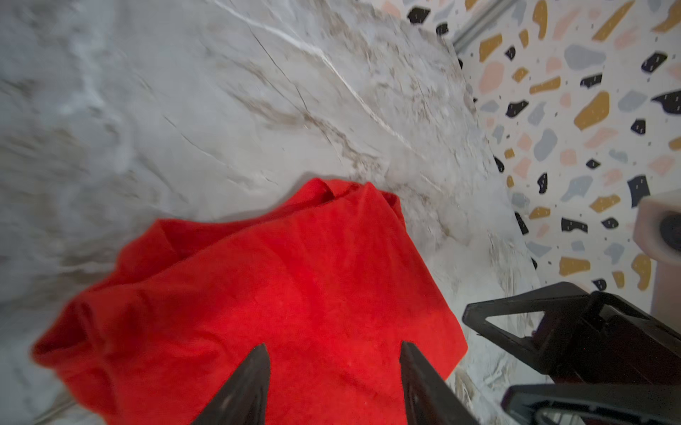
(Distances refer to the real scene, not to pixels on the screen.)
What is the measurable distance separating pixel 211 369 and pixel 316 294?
0.083 meters

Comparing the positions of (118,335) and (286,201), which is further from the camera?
(286,201)

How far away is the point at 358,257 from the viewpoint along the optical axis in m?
0.229

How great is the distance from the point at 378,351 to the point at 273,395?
9.0 cm

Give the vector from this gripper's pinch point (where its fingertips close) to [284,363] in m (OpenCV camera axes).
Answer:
(-0.037, 0.046, 0.079)

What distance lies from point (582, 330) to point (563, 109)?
0.510m

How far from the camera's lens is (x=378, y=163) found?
0.315 metres

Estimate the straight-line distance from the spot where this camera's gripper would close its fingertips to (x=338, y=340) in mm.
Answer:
109

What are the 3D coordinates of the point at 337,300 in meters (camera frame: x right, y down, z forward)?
(0.000, 0.064, 0.204)

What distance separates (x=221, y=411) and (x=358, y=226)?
187 mm

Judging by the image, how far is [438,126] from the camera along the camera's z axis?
430 mm

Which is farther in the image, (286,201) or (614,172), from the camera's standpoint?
(614,172)

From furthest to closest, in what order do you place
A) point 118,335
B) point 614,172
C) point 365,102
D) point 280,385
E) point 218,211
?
point 614,172, point 365,102, point 218,211, point 280,385, point 118,335

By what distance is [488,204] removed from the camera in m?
0.464

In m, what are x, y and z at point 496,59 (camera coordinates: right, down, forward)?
(0.365, -0.345, 0.547)

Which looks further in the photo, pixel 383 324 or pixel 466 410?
pixel 383 324

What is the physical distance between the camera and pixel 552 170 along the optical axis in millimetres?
511

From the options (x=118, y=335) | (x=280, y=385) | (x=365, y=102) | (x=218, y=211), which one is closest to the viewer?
(x=118, y=335)

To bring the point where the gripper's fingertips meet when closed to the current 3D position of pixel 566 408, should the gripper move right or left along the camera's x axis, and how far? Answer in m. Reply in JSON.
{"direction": "right", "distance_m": 0.109}

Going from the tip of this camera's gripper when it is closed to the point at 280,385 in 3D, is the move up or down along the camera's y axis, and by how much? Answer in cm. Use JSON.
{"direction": "down", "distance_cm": 5.8}

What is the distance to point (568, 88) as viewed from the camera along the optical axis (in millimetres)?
469

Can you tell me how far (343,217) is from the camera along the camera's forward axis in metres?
0.231

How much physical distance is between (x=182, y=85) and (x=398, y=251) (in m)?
0.244

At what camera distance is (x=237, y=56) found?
0.783 feet

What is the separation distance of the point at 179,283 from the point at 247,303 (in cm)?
4.4

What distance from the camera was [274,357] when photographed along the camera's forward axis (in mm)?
171

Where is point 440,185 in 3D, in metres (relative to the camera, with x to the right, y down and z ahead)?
(0.168, -0.052, 0.385)
